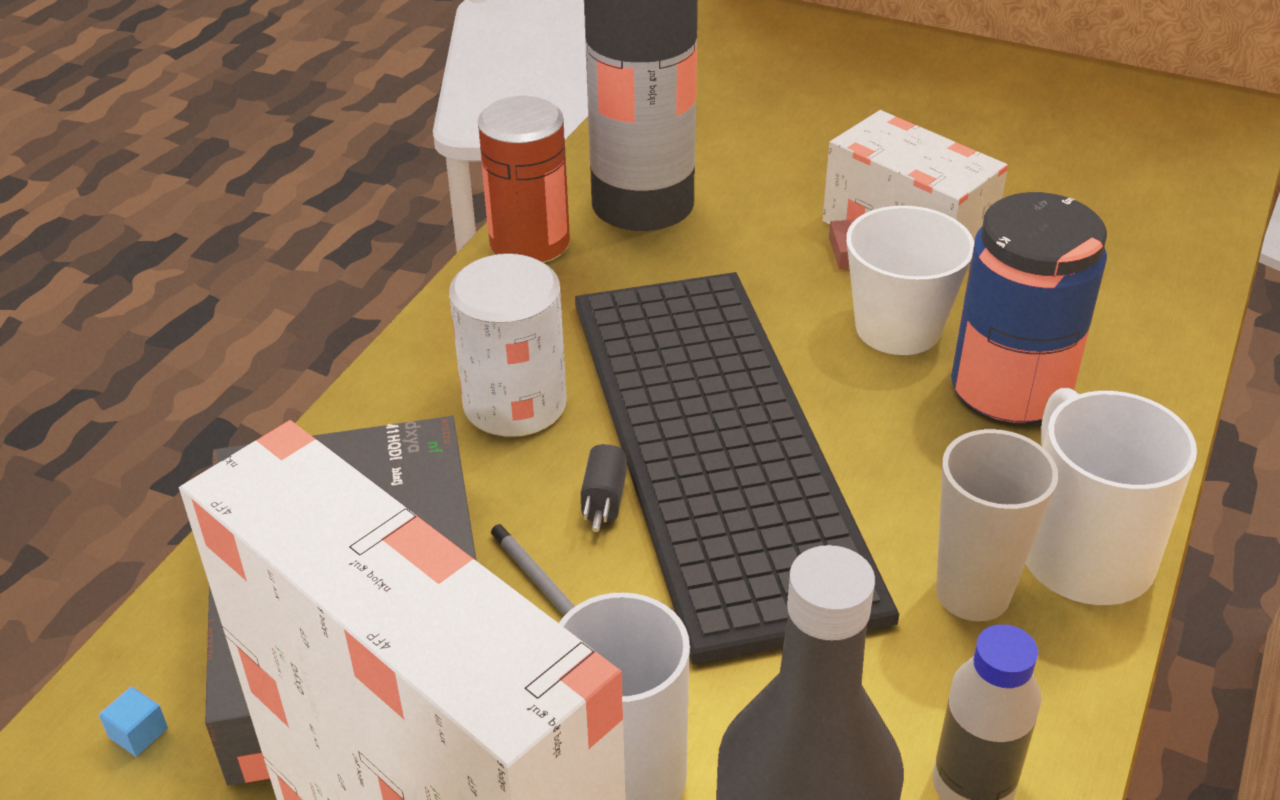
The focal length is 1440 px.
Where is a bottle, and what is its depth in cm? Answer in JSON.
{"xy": [989, 718], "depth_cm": 72.7}
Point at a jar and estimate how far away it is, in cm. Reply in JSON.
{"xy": [1028, 304], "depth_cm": 94.2}
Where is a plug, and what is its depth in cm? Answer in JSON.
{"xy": [603, 484], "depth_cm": 92.6}
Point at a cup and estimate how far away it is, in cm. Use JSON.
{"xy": [988, 530], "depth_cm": 82.0}
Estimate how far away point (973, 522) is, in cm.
82.0
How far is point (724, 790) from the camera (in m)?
0.58
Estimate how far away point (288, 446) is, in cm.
57.6
